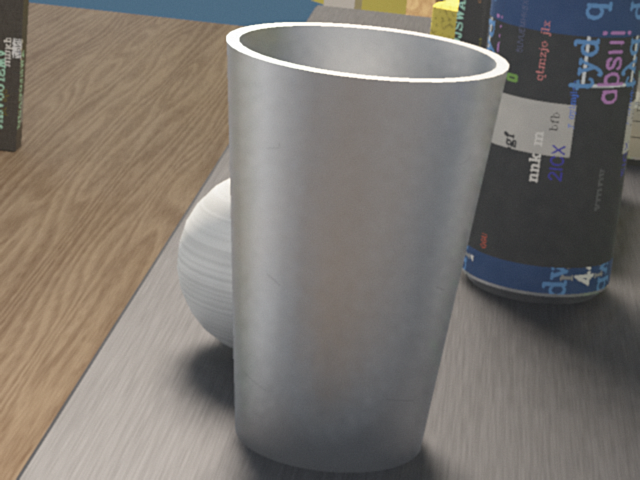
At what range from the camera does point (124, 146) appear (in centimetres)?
395.1

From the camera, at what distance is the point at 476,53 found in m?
0.521

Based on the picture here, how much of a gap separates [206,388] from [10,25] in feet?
10.722

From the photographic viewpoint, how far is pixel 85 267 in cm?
314.8

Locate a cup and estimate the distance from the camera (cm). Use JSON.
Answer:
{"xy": [349, 231], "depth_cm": 48.4}

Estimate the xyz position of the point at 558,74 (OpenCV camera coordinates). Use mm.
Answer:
(79, -55, 643)

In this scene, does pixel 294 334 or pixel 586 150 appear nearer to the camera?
pixel 294 334

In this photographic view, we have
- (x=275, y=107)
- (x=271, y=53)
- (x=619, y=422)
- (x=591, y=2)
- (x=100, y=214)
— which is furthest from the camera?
(x=100, y=214)

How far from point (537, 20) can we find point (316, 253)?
0.185m

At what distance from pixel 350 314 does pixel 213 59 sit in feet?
14.607

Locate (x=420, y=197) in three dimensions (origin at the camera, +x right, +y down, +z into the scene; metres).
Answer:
(0.025, -0.011, 0.485)

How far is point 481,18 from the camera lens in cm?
95.1

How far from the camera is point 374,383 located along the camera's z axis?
0.502 metres

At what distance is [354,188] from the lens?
48.0 cm

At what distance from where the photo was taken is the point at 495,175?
66.1cm

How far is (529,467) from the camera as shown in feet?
1.725

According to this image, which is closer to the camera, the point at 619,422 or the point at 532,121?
the point at 619,422

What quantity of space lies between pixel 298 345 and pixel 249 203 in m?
0.039
